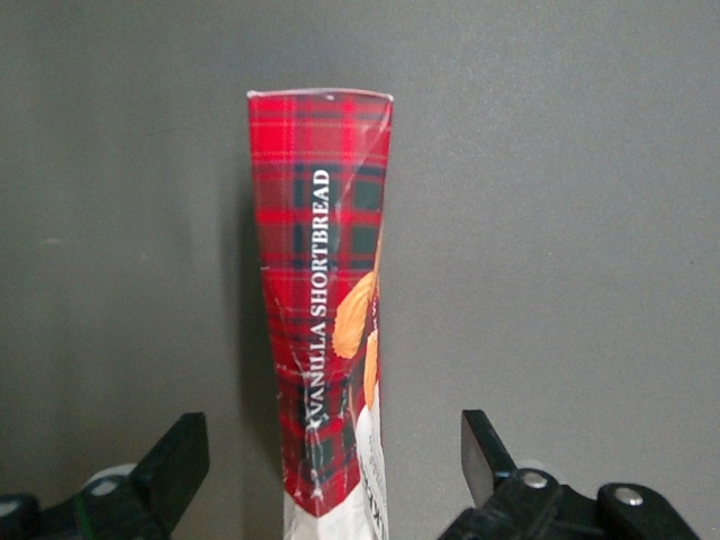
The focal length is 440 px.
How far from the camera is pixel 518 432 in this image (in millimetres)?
245

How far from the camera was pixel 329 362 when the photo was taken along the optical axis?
121 millimetres

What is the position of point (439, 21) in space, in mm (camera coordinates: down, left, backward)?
(-125, -37, -214)

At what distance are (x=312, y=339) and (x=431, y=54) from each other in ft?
0.548

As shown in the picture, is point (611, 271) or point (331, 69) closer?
point (331, 69)

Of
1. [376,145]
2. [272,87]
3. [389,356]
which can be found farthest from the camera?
[389,356]

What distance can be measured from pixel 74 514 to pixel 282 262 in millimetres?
74

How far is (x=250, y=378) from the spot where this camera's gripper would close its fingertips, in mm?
84

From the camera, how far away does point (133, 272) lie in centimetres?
22.2

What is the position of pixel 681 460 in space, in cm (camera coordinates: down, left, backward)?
(10.8, -18.5, -25.3)

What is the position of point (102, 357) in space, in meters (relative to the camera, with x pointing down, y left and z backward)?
(0.042, 0.136, -0.226)

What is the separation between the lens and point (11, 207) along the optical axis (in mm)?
214

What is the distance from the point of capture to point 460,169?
224 millimetres

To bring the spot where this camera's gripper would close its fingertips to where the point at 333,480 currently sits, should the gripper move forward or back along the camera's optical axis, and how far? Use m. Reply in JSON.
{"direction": "back", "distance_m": 0.037}

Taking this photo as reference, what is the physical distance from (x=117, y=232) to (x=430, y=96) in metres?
0.171

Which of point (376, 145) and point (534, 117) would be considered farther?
point (534, 117)

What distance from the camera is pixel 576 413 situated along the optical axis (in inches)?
9.66

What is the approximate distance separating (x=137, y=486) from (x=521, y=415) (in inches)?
7.86

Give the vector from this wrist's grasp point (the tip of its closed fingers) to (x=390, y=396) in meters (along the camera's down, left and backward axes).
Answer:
(0.014, -0.027, -0.075)

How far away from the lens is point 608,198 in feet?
0.755

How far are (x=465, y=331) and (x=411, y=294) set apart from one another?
3.6 centimetres

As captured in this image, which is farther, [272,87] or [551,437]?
[551,437]

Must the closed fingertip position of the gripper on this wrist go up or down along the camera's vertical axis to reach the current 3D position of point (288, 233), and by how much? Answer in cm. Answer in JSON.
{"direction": "up", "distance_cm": 6.4}

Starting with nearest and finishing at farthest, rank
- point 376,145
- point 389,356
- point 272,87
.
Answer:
point 376,145 < point 272,87 < point 389,356

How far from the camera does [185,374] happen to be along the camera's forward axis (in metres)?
0.230

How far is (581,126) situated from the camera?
0.736ft

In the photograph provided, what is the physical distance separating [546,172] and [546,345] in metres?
0.093
